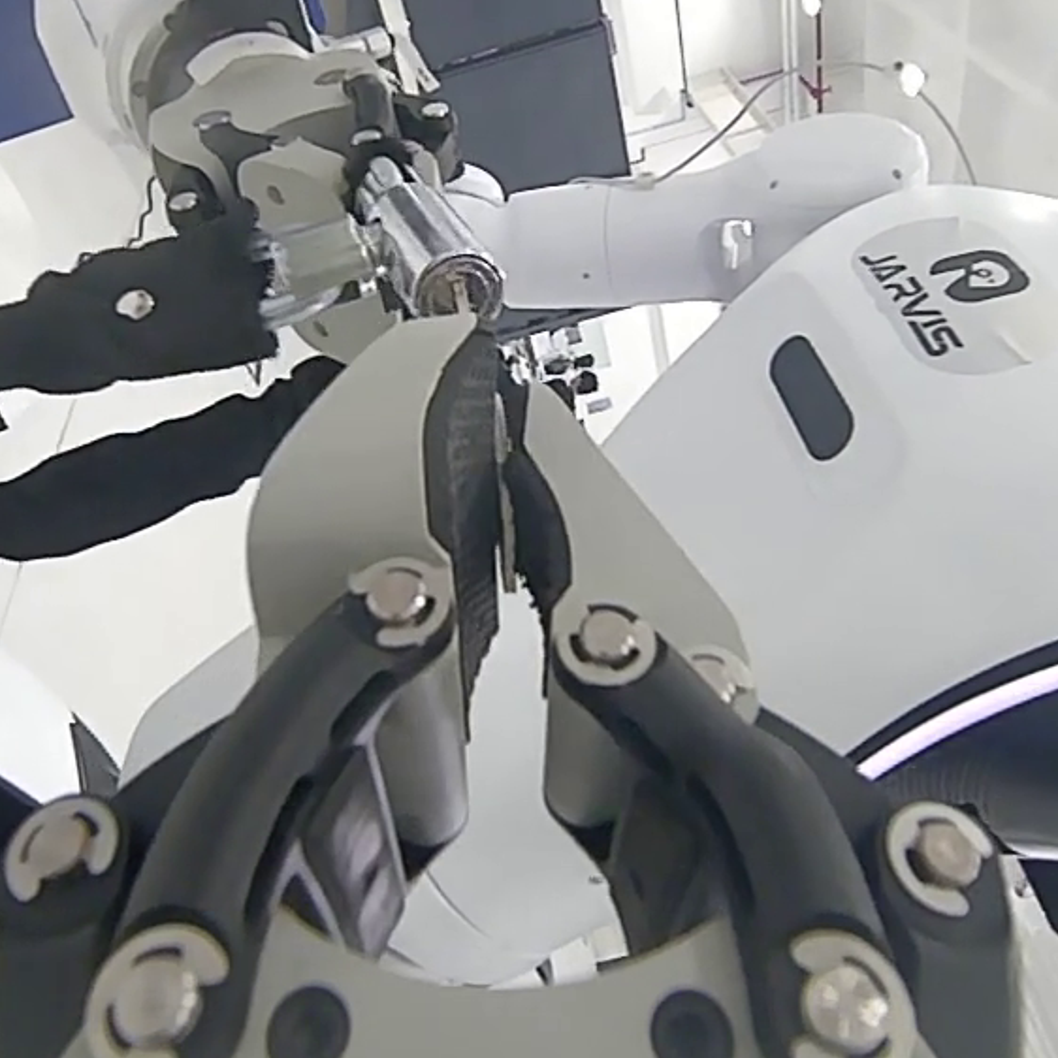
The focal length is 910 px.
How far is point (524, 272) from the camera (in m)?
0.601
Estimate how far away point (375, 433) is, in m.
0.109
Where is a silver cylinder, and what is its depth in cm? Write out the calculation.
Location: (432, 262)
Edge pixels: (384, 276), (460, 221)
Size in pixels = √((460 − 384)² + (276 − 221)²) = 94 px
True size ≈ 1.8 cm
Depth = focal length × true size / size in pixels = 910 × 1.8 / 94 = 17.4 cm
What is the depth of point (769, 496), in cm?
36.7
